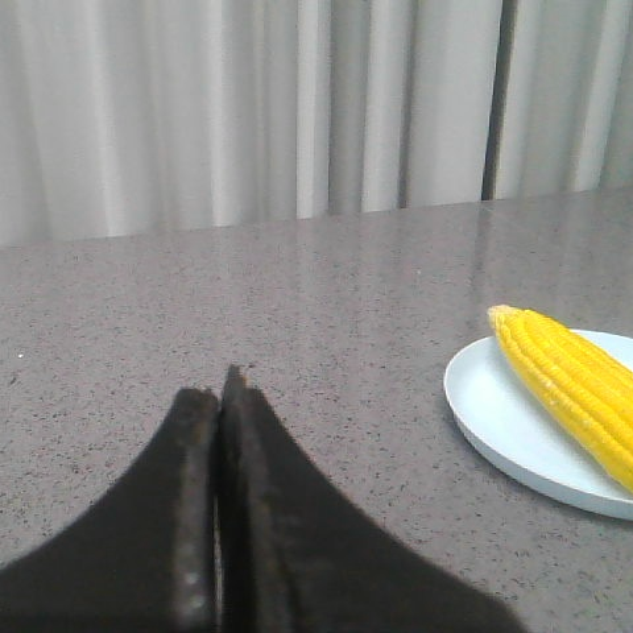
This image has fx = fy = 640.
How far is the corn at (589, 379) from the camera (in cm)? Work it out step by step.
Real span ≈ 5.2 cm
Opposite edges: (552, 416), (613, 357)
Apparent span = √((613 - 552)² + (416 - 357)²) = 85 px
Depth = focal length · real span / apparent span = 640 · 5.2 / 85 = 39.2 cm
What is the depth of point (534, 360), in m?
0.412
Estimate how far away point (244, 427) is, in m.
0.101
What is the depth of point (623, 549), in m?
0.320
